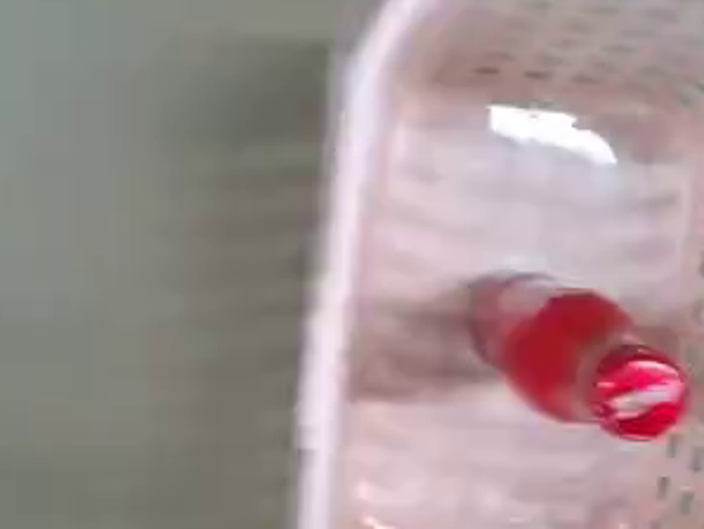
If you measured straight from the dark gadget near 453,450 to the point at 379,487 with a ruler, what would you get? I can't find the dark gadget in this picture.
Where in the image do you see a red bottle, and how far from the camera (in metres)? 575,353, 0.307 meters
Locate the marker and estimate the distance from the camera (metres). I can't answer that: there isn't a marker in the photo.
